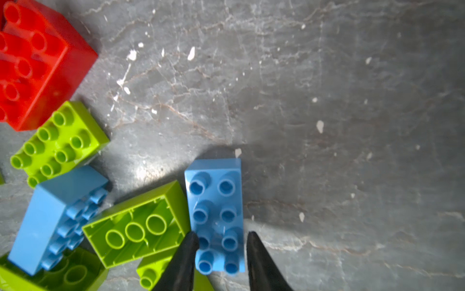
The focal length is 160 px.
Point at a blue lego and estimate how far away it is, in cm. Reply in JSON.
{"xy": [213, 181], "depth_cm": 9.0}
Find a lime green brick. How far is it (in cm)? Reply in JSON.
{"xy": [70, 137], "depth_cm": 10.6}
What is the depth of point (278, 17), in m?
0.086
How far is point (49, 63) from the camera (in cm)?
8.8
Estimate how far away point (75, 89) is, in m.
0.108
